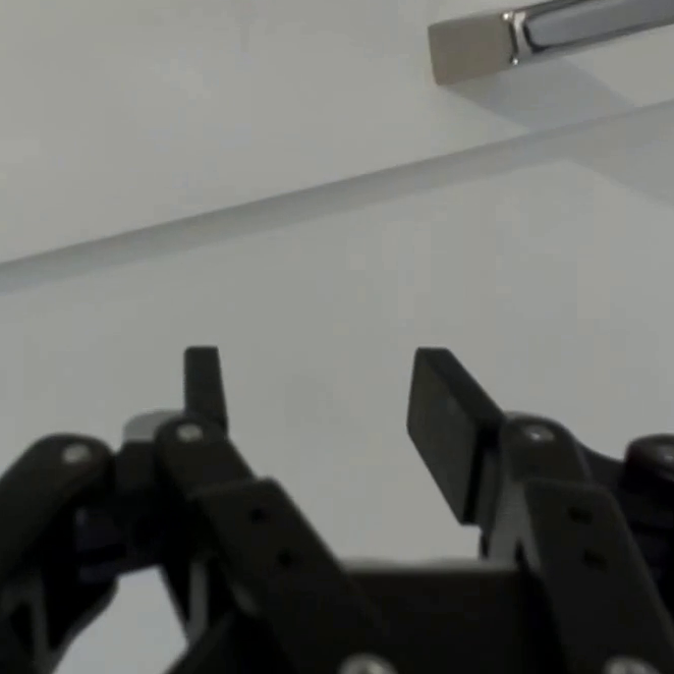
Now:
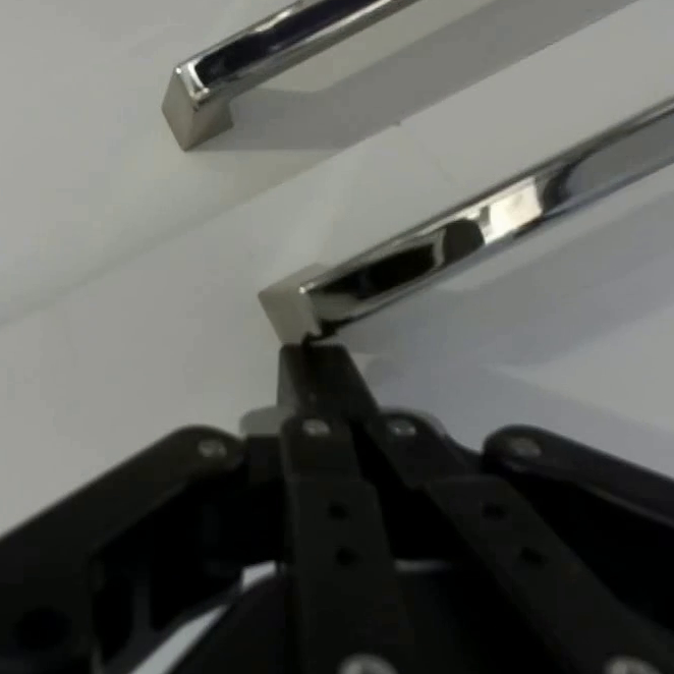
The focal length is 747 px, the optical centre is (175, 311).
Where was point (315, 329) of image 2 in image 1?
moved
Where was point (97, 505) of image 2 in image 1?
on the gripper
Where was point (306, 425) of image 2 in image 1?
on the gripper
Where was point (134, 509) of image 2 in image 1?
on the gripper
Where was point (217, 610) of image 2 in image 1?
on the gripper
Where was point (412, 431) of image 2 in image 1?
on the gripper
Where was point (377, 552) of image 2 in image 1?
on the gripper
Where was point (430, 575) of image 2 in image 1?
on the gripper
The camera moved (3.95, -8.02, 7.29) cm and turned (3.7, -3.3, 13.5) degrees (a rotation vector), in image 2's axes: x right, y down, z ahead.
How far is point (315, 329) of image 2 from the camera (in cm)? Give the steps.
Same point in image 1: it moved, so can't triangulate
Depth by eye ≈ 15.9 cm
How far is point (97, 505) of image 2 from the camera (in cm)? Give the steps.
Same point in image 1: it moves with the camera, so can't triangulate
Depth by eye ≈ 10.5 cm
